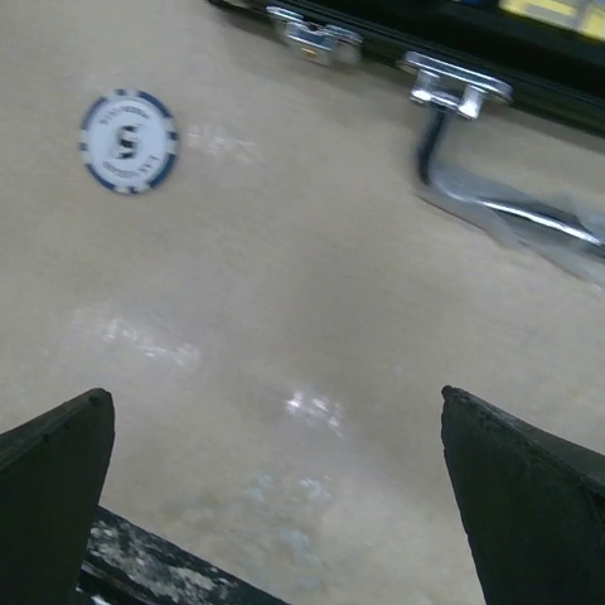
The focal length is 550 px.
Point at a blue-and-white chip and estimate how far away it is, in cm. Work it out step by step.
Location: (129, 139)
Edges: (121, 193), (136, 91)
Size in the image = √((136 - 121)² + (193 - 91)²) = 103 px
Actual size ≈ 4.0 cm
Depth = focal length · actual size / size in the image = 550 · 4.0 / 103 = 21.4 cm
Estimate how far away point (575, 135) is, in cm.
19.0
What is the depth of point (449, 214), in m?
0.202
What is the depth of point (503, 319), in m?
0.204
